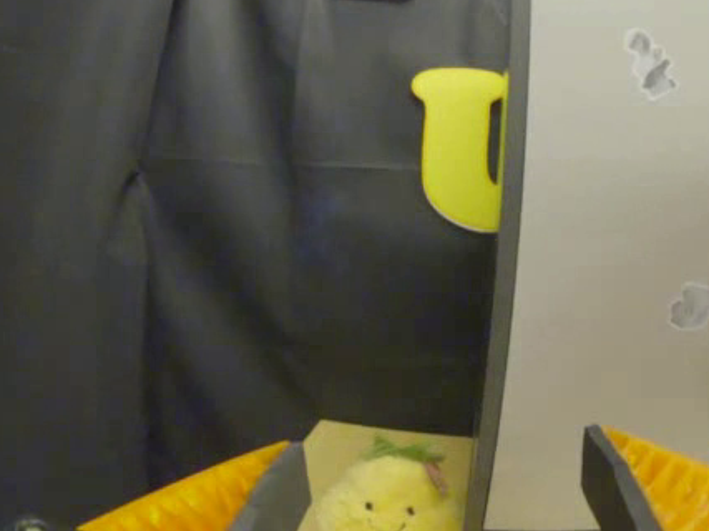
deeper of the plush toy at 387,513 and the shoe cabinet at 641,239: plush toy
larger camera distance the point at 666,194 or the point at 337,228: point at 337,228
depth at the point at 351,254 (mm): 698
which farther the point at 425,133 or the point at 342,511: point at 425,133
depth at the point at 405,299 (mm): 698
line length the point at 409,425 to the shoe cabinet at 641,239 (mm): 518
